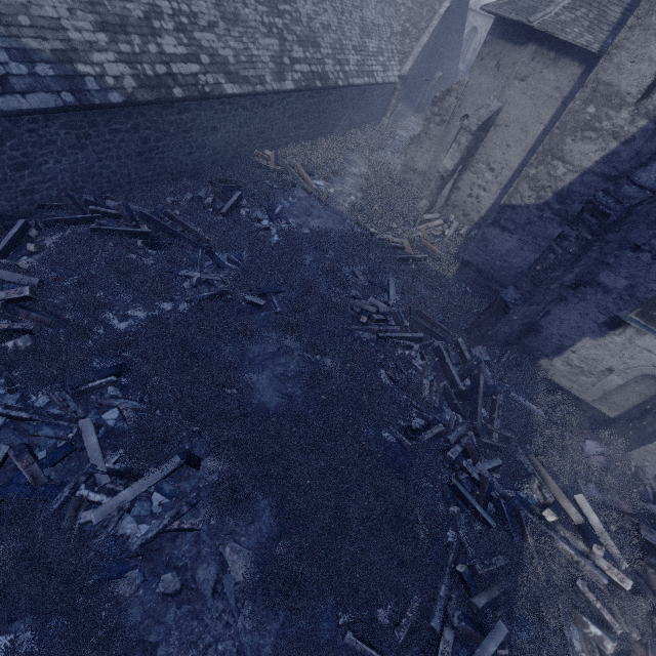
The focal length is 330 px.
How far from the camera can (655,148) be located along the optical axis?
27.7 feet

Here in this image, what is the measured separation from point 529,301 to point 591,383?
3.81m

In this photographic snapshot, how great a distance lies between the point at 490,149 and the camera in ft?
44.9

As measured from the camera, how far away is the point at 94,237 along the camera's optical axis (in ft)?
28.4

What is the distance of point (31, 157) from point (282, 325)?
739cm

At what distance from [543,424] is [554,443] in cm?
49

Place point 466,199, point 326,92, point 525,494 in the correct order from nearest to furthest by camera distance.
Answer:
point 525,494, point 466,199, point 326,92

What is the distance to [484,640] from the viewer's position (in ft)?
17.6

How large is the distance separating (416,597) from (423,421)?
355 cm

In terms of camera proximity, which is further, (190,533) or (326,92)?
(326,92)

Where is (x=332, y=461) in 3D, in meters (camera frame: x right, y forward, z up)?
(0.09, 6.64, -2.71)

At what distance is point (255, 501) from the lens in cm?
605

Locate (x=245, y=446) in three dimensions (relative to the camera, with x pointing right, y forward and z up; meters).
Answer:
(-1.59, 6.31, -2.28)

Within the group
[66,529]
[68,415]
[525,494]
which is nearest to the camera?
[66,529]

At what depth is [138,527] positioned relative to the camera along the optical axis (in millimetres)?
5348

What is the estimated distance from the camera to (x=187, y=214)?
10.6 meters

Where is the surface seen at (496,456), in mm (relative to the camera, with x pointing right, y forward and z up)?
(4022, 7824, -3069)

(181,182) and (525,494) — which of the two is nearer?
(525,494)

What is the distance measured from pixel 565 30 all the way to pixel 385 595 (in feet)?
53.9

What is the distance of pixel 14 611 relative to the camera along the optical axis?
14.3ft

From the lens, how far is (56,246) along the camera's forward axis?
326 inches

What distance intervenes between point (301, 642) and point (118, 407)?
198 inches

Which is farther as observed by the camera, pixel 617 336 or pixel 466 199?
pixel 466 199
